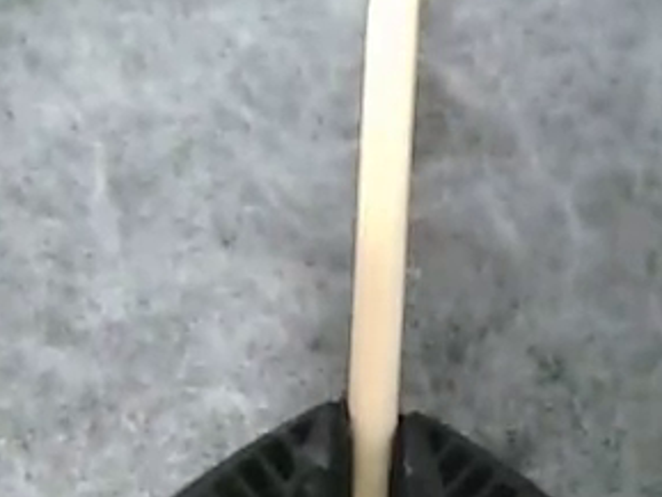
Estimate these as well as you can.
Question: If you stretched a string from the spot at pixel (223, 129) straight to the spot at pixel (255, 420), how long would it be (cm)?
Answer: 3.7 cm

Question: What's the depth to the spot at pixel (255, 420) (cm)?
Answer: 13.2 cm

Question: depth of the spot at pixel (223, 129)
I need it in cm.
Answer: 13.3 cm

